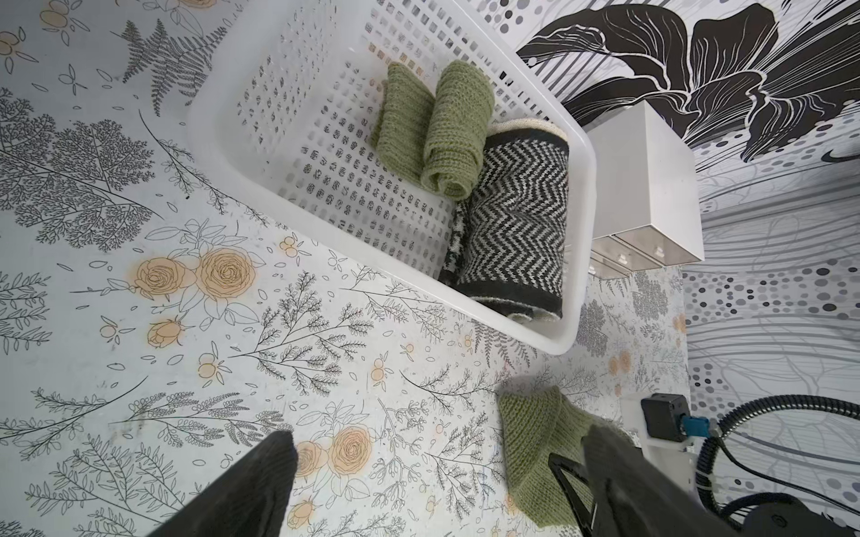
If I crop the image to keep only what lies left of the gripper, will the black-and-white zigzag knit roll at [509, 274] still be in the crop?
No

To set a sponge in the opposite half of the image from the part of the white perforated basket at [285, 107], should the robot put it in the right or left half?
Right

